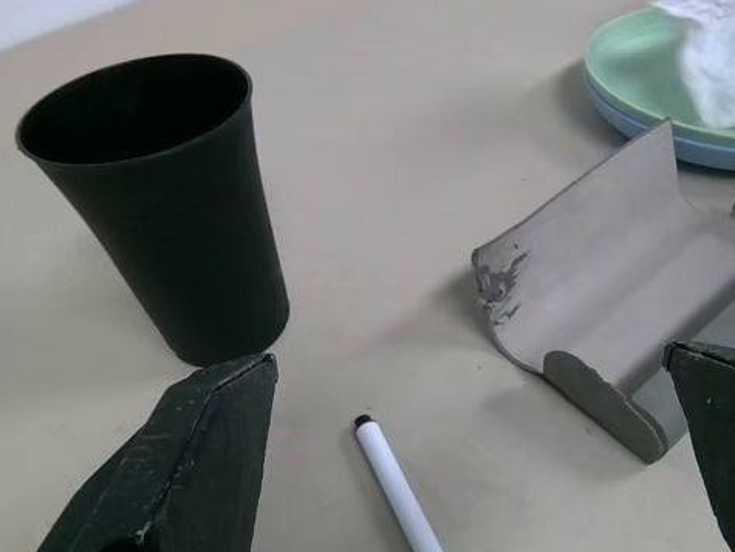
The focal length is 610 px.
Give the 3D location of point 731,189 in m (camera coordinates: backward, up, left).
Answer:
(-0.311, 0.046, -0.193)

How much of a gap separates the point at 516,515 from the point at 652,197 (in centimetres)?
17.4

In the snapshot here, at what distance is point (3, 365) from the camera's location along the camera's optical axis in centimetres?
28.3

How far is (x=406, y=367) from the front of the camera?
25.8 centimetres

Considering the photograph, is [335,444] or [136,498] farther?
[335,444]

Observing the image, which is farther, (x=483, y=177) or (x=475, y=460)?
(x=483, y=177)

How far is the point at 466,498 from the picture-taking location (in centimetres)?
21.4

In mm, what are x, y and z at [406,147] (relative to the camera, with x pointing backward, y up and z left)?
(-371, 77, -24)

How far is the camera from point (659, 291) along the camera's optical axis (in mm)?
265

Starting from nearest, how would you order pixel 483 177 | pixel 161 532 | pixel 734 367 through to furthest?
pixel 161 532 < pixel 734 367 < pixel 483 177

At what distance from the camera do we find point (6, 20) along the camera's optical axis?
1.834 feet

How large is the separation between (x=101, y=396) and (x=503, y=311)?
17.5 centimetres

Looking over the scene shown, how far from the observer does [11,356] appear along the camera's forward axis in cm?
28.6

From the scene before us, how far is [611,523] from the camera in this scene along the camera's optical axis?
20.1 cm

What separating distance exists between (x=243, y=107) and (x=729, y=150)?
0.252 m

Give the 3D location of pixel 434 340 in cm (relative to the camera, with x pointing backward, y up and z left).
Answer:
(-26.7, -2.9, -2.9)

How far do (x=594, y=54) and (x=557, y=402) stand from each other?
253 mm

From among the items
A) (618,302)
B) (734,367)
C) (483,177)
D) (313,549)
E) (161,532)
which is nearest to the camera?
(161,532)

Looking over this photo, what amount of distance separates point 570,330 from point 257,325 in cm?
13.2

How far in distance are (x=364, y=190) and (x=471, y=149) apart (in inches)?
2.83

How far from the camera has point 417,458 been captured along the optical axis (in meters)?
0.228

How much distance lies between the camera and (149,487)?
0.064m

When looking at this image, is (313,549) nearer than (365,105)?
Yes
